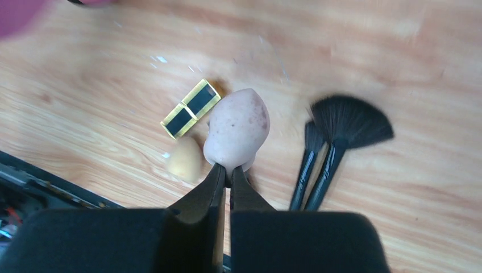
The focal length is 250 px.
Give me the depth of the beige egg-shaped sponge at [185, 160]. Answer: roughly 26.0 cm
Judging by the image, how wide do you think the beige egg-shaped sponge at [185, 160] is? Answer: roughly 3.6 cm
